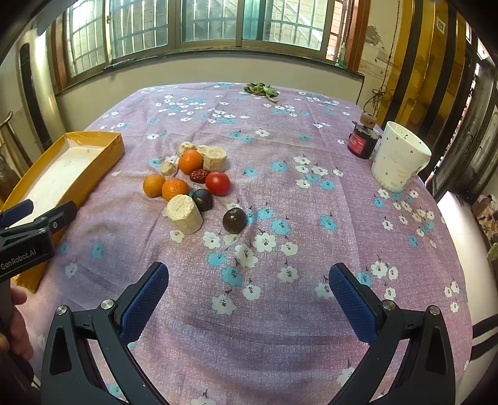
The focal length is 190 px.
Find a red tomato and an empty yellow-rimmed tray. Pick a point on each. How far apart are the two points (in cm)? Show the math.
Red tomato: at (217, 183), depth ~ 22.9 cm
Empty yellow-rimmed tray: at (103, 160), depth ~ 24.6 cm
Difference across the image ~ 21.1 cm
Depth difference = 24.6 - 22.9 = 1.7 cm
Straight-line distance = sqrt(difference across the image**2 + depth difference**2) = sqrt(21.1**2 + 1.7**2) = 21.2 cm
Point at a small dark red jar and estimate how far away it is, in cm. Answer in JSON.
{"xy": [361, 142], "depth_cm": 31.6}
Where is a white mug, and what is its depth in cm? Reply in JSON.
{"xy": [398, 160], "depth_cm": 23.5}
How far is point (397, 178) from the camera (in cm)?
25.4
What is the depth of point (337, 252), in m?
0.199
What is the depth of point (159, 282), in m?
0.092
